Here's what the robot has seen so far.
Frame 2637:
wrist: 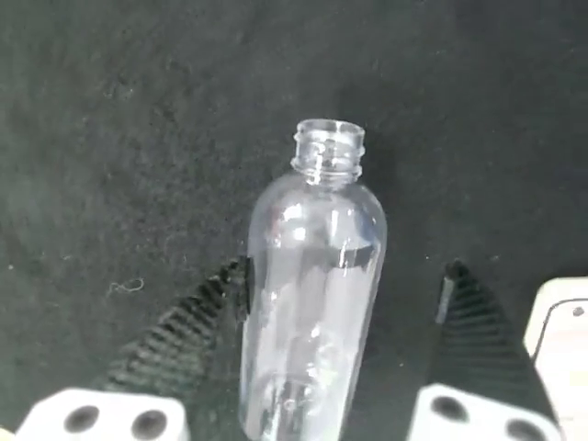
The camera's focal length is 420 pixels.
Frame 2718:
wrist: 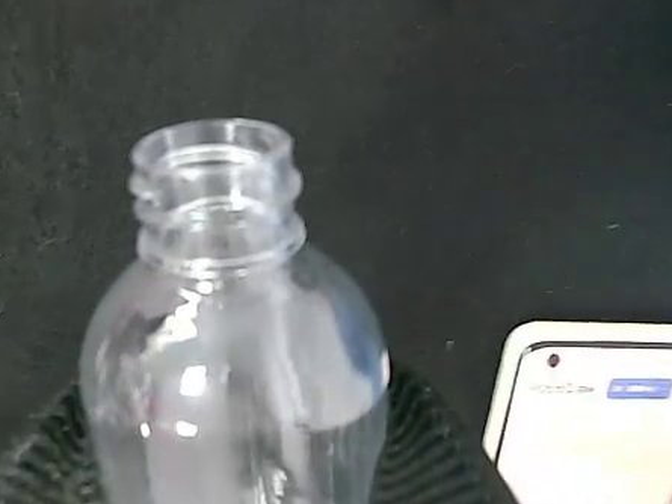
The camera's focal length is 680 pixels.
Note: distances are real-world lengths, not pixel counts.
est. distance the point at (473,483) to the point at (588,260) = 5 in.
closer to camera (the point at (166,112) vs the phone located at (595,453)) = The point at (166,112).
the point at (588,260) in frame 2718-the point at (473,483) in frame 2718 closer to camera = The point at (473,483) in frame 2718.
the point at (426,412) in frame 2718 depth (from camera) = 4 in.
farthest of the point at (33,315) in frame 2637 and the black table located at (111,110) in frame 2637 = The point at (33,315) in frame 2637.
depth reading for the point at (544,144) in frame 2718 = 8 in.
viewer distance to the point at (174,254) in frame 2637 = 6 in.
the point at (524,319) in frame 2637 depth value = 6 in.
